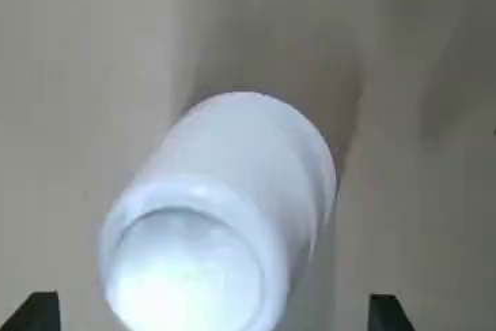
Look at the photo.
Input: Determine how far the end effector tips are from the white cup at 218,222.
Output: ~0.035 m
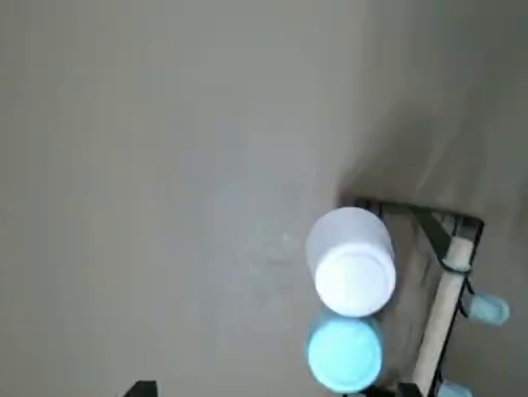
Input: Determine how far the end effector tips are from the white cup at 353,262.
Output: ~0.137 m
